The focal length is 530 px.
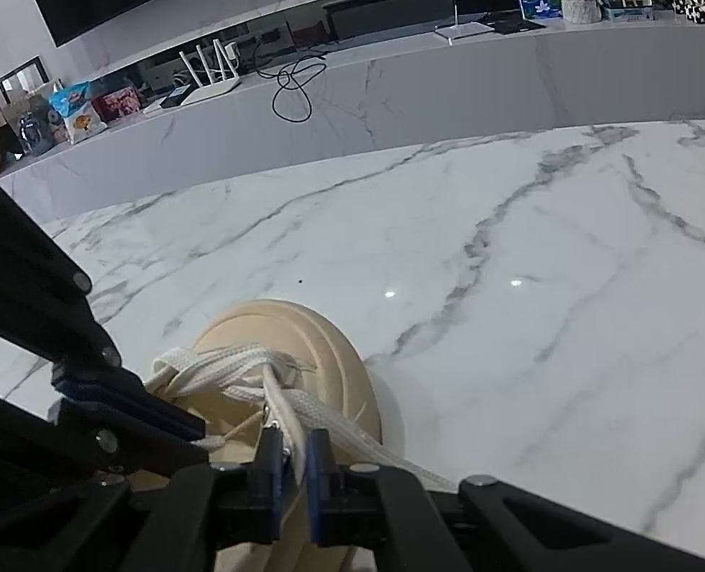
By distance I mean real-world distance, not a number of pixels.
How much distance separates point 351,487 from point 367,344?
0.729 ft

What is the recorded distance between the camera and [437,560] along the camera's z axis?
66 millimetres

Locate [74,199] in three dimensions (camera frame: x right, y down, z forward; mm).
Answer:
(-1109, -362, 1946)

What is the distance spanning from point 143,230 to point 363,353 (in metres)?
0.381

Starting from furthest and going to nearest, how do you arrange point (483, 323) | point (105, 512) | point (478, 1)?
point (478, 1) > point (483, 323) > point (105, 512)

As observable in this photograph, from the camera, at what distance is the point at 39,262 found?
147 mm

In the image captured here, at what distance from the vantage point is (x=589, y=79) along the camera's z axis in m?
1.360

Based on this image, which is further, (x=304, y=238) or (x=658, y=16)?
(x=658, y=16)

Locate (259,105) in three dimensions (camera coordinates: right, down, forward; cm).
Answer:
(-27.9, -56.6, 159.8)

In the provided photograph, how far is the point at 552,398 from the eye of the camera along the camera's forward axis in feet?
0.850

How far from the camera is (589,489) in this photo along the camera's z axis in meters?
0.212

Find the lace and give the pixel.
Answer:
[300, 411]

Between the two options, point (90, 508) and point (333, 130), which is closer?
point (90, 508)

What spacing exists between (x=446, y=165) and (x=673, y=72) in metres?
1.256

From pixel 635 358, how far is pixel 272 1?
1.744 meters

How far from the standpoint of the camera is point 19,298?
0.134 metres

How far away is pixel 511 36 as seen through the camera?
1.345 m

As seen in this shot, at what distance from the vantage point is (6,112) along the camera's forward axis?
6.632ft
